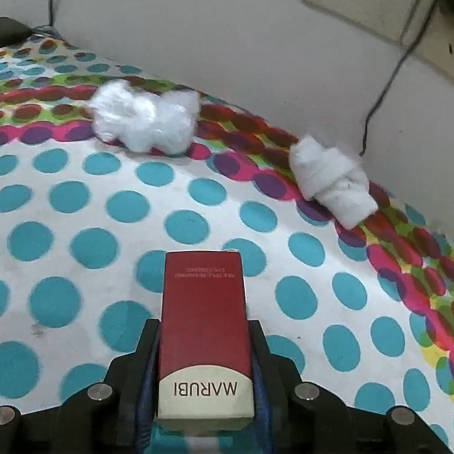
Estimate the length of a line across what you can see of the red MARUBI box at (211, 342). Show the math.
True size ≈ 2.8 cm
Edge pixels: (159, 342), (250, 342)
Size in pixels = 250 - 159 = 91 px
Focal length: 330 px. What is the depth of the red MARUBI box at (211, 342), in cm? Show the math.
Distance = focal length * true size / size in pixels = 330 * 2.8 / 91 = 10.2 cm
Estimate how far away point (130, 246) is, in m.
0.157
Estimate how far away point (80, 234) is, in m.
0.155
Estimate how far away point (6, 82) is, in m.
0.247
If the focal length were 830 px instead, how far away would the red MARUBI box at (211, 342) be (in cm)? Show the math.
Distance = focal length * true size / size in pixels = 830 * 2.8 / 91 = 25.5 cm
